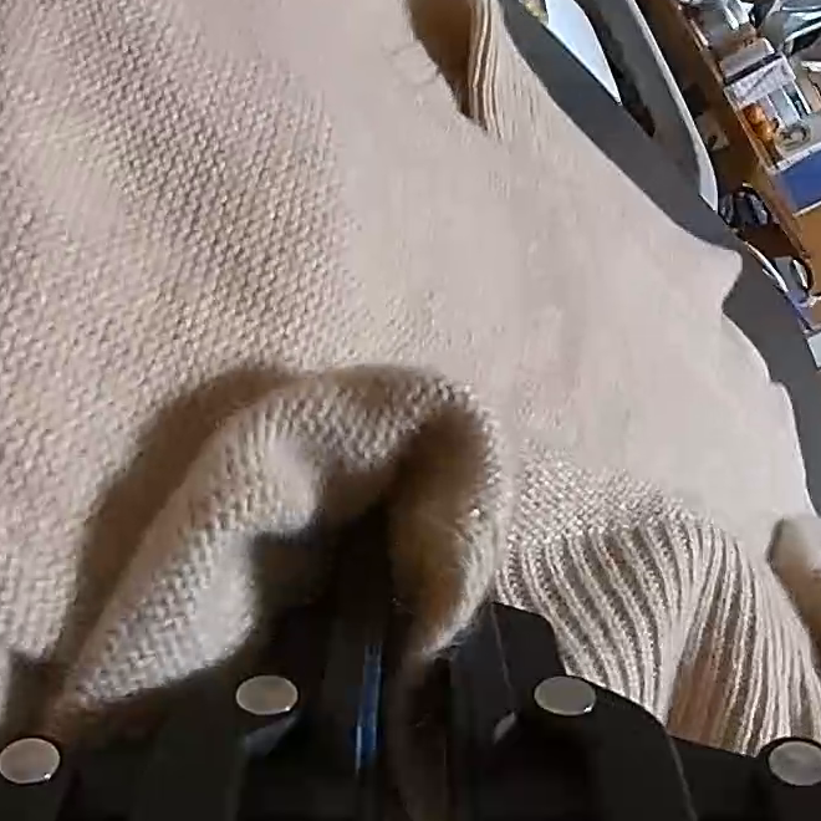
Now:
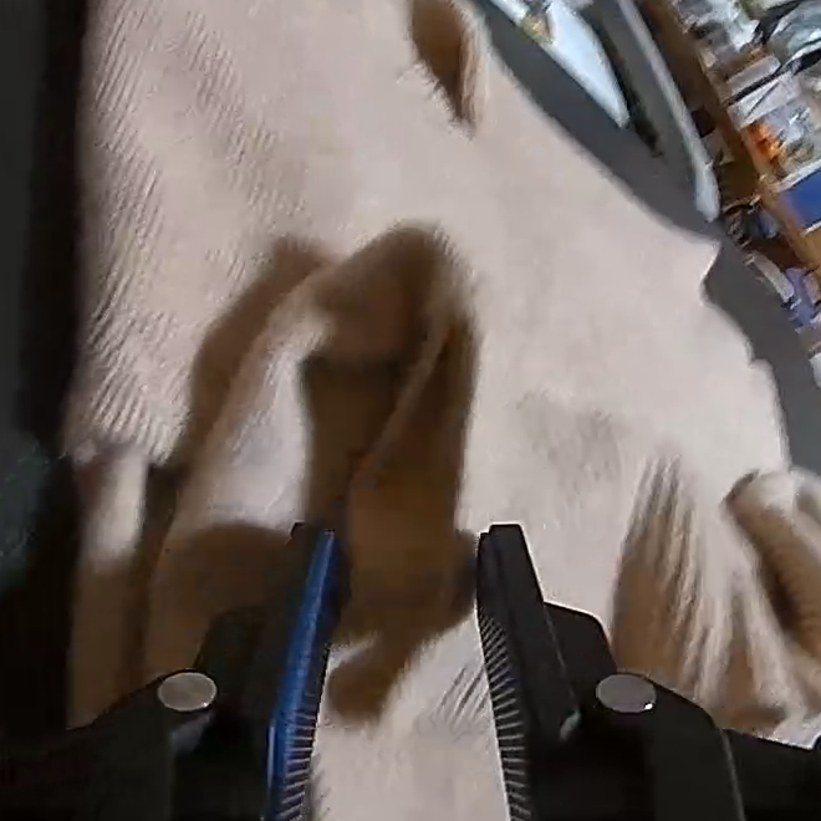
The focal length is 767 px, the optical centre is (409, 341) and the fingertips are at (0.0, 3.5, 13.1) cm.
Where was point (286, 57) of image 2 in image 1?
[245, 24]
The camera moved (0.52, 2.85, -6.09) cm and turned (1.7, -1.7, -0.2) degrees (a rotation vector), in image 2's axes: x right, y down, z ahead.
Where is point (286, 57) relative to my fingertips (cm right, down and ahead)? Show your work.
In image 1: (245, 24)
Lens distortion: too large to triangulate
Estimated depth ≈ 21.1 cm
Right of the camera ≈ -3.6 cm
Down from the camera ≈ -8.3 cm
From the fingertips = (right, down, depth) - fingertips = (-3.6, -8.3, 21.1) - (0.0, 3.5, 13.1) = (-3.6, -11.8, 8.0) cm
Would closing now pinch that exact spot? no
